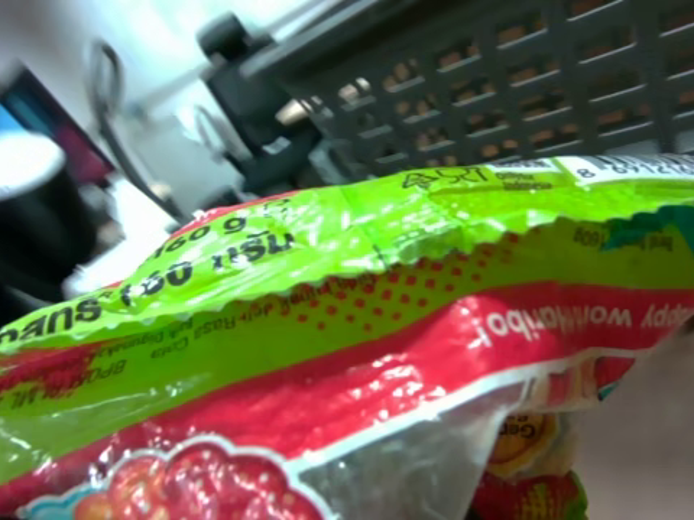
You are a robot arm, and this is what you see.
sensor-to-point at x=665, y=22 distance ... 206mm
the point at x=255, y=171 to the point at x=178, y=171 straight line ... 858mm
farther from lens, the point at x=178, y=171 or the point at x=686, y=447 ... the point at x=178, y=171
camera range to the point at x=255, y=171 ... 2485mm
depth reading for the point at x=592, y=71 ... 234mm
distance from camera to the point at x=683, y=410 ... 277mm
